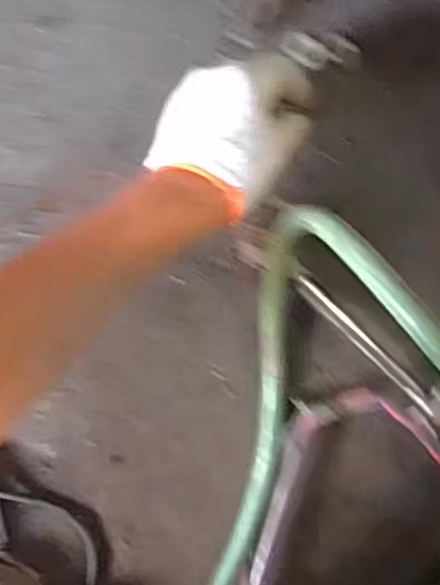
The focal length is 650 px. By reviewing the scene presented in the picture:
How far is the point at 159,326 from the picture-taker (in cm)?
55.5

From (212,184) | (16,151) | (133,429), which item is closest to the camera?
(212,184)

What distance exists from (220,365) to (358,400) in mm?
117

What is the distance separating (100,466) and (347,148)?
0.345 metres

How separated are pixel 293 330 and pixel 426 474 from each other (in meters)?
0.178

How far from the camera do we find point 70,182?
0.521m

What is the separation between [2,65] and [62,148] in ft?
0.263

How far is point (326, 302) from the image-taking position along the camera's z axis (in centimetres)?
55.4

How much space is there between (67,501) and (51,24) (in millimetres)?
399

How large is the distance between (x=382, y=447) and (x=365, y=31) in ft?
1.172

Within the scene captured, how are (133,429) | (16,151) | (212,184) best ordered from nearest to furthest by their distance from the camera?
(212,184) < (16,151) < (133,429)

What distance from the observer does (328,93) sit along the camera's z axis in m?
0.549

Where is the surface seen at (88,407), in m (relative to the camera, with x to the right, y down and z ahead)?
(-0.112, 0.097, 0.554)

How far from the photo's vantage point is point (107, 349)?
549mm

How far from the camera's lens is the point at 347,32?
54.3cm

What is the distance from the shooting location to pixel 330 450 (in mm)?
590

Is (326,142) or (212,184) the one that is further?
(326,142)

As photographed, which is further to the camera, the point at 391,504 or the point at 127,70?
the point at 391,504

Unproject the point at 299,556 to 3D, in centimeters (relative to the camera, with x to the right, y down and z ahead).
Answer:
(6.9, 23.4, 59.3)

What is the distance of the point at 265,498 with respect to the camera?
57.7 cm

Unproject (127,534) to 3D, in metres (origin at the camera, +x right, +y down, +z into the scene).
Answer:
(-0.081, 0.210, 0.573)

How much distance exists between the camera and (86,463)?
0.561 metres
